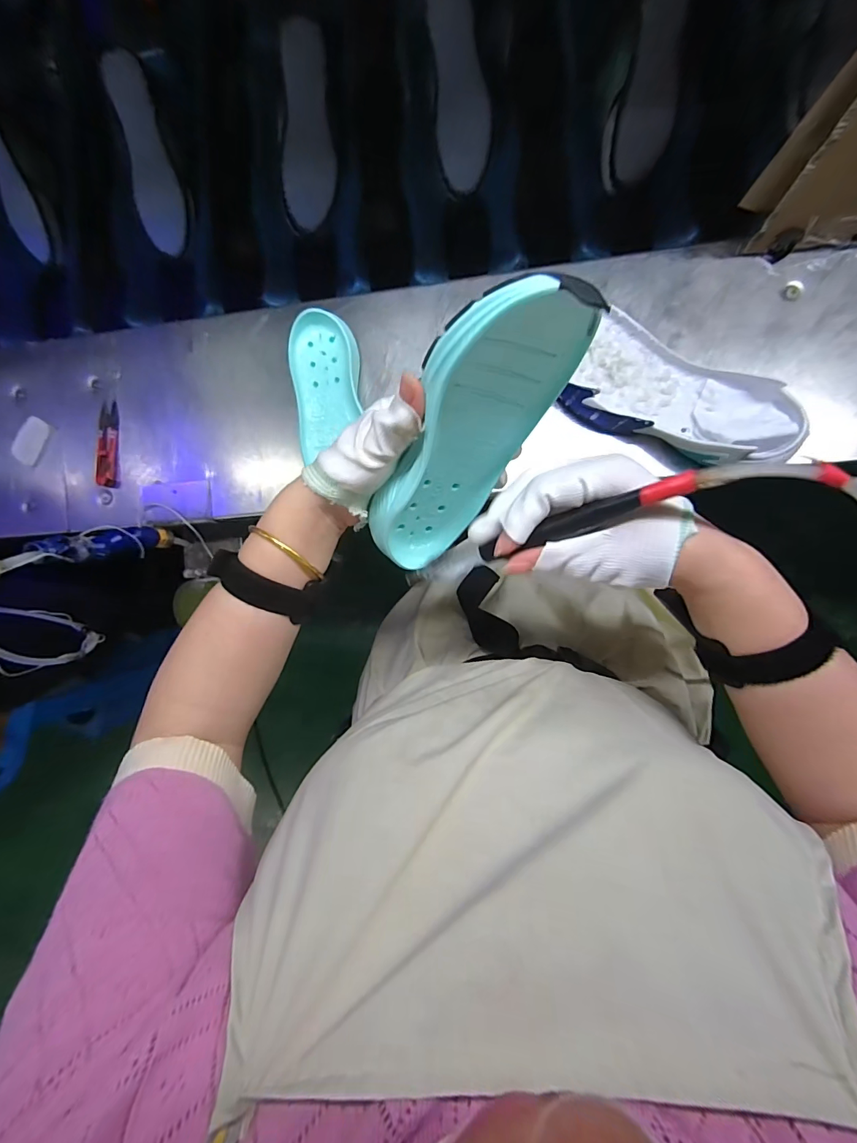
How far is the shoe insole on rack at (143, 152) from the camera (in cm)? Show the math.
Edges: (110, 51), (178, 257)
True size ≈ 26.0 cm
Apparent size = √((178 − 110)² + (257 − 51)²) = 217 px
Focal length ≈ 430 px
Depth = focal length × true size / apparent size = 430 × 26.0 / 217 = 51.5 cm
